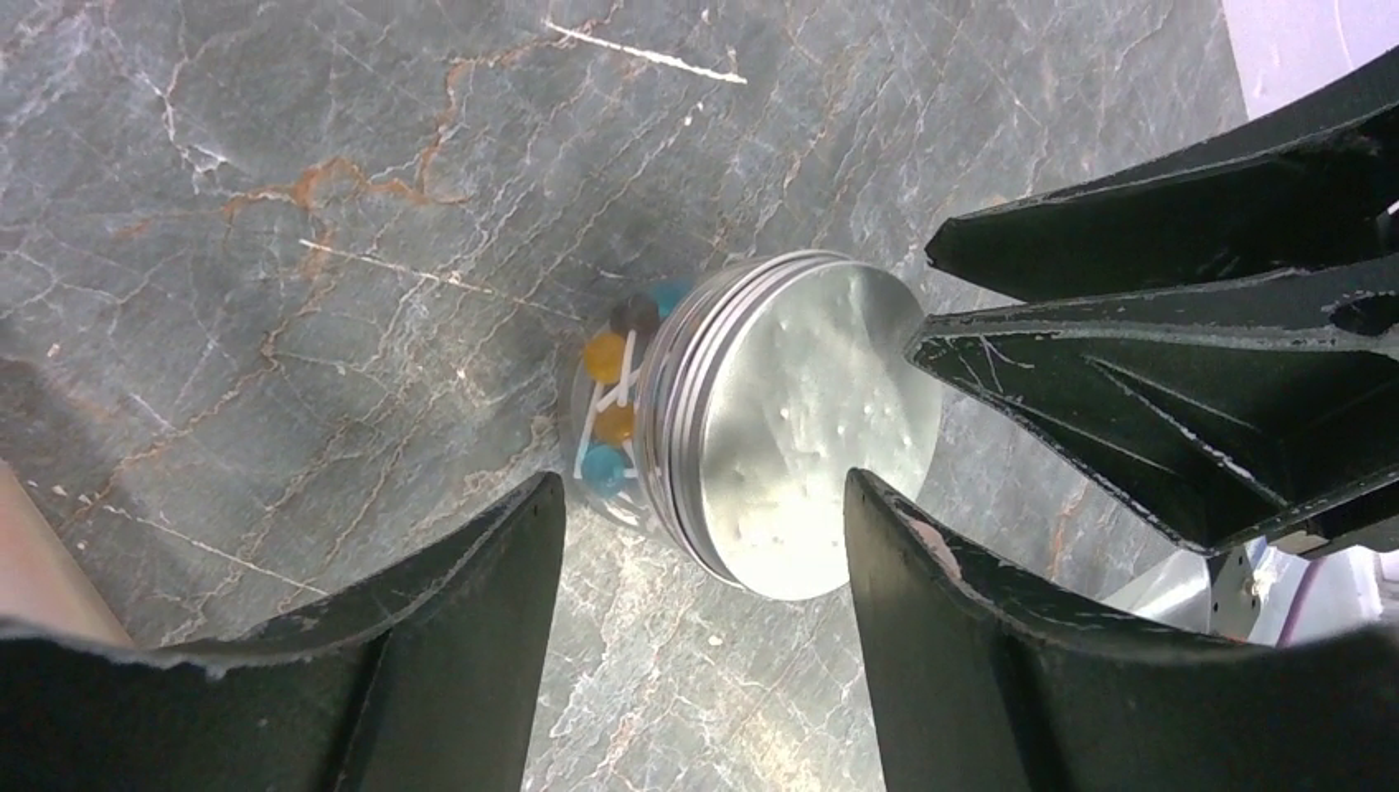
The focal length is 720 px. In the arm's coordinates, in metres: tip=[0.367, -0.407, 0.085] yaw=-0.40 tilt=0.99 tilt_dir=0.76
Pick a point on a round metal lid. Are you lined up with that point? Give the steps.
Round metal lid: pixel (819, 405)
Spot straight below the gripper: (701, 487)
Offset right in the image: about 0.027 m
Offset up in the image: about 0.017 m
Image right, in the arm's axes = (cos(yaw), sin(yaw)) = (cos(-0.40), sin(-0.40)) = (0.921, -0.389)
Image up, in the arm's axes = (-sin(yaw), cos(yaw)) = (0.389, 0.921)
Move = offset right * image right + offset up * image up = 0.027 * (0.921, -0.389) + 0.017 * (0.389, 0.921) = (0.031, 0.005) m
Target = tip + move = (0.367, -0.407) + (0.031, 0.005) = (0.398, -0.402) m
Length of the move = sqrt(0.031^2 + 0.005^2) = 0.031 m
Lined up (within 0.02 m)? 0.031 >= 0.02, so no
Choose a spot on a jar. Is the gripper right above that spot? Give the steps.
Jar: pixel (749, 391)
Spot straight below the gripper: (701, 487)
Offset right in the image: about 0.008 m
Offset up in the image: about 0.020 m
Image right, in the arm's axes = (cos(yaw), sin(yaw)) = (cos(-0.40), sin(-0.40)) = (0.921, -0.389)
Image up, in the arm's axes = (-sin(yaw), cos(yaw)) = (0.389, 0.921)
Move = offset right * image right + offset up * image up = 0.008 * (0.921, -0.389) + 0.020 * (0.389, 0.921) = (0.015, 0.015) m
Target = tip + move = (0.367, -0.407) + (0.015, 0.015) = (0.382, -0.392) m
Length of the move = sqrt(0.015^2 + 0.015^2) = 0.021 m
Lined up (within 0.02 m)? 0.021 >= 0.02, so no
